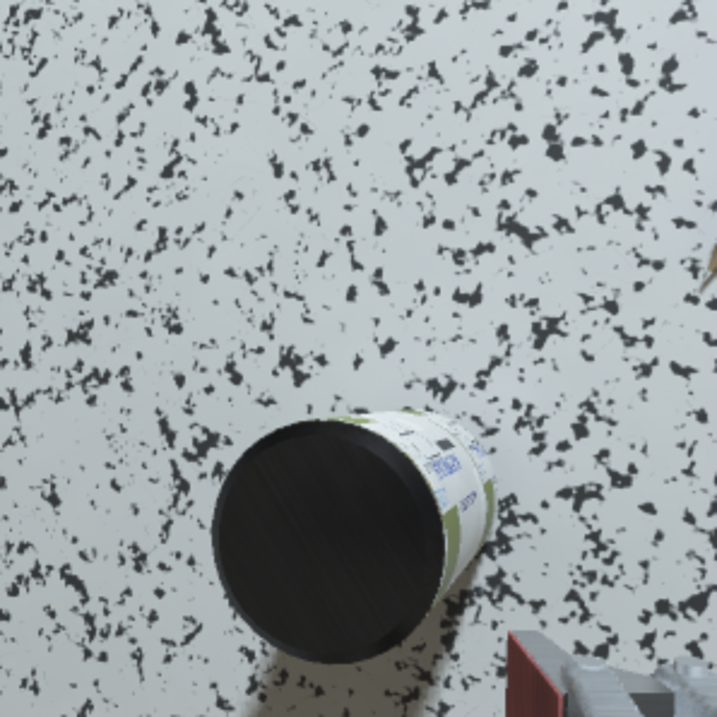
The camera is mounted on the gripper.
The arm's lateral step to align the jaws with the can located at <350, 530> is 28 millimeters right.
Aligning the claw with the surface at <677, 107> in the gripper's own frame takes 152 millimeters right and 143 millimeters up.
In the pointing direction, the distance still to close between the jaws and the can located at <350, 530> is 77 millimeters.
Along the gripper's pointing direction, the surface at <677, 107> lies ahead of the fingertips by 167 millimeters.
